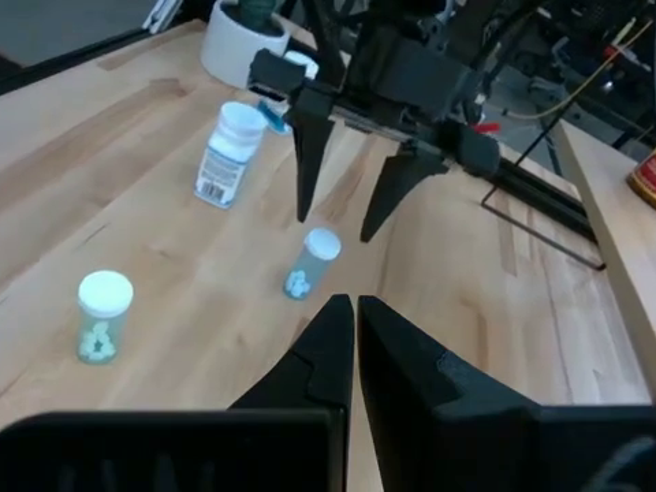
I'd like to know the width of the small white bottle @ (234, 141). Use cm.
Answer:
~3.6 centimeters
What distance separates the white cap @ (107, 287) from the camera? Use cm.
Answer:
~23.7 centimeters
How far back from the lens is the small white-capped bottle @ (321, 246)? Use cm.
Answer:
~33.4 centimeters
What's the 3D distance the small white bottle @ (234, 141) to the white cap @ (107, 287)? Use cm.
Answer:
~17.0 centimeters
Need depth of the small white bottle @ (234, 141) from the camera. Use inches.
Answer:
~14.3 inches
